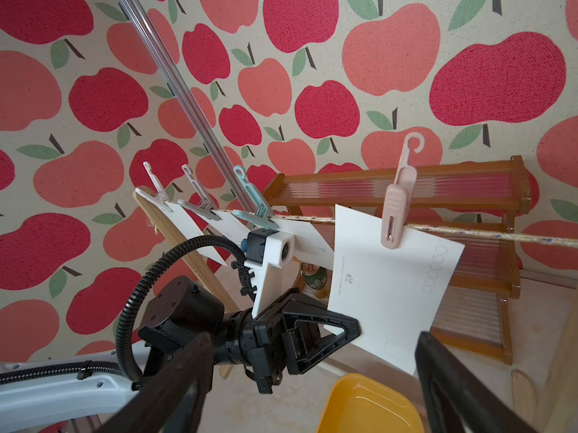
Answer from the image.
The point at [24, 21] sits 59 centimetres from the camera.
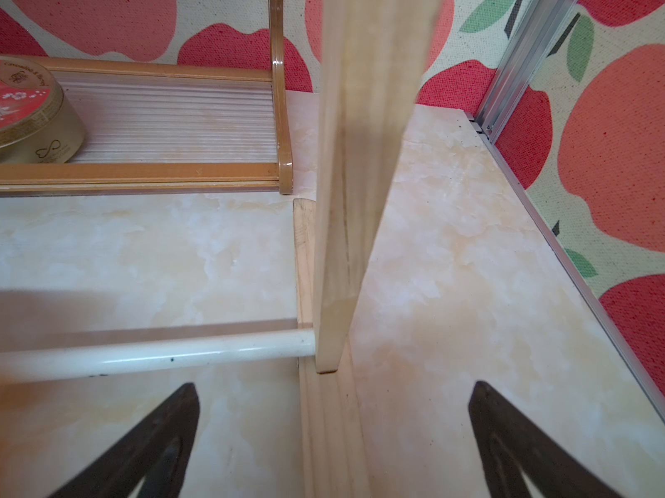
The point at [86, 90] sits 29 centimetres from the camera.
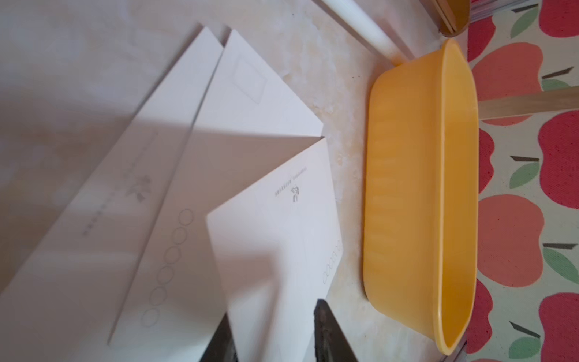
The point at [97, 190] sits 9 centimetres from the camera.
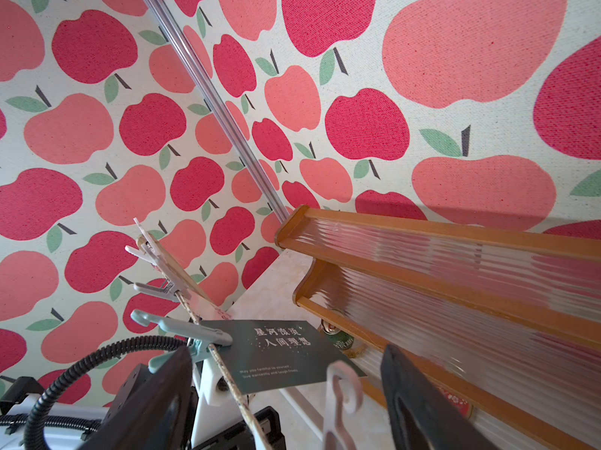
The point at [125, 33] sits 63 centimetres from the camera.
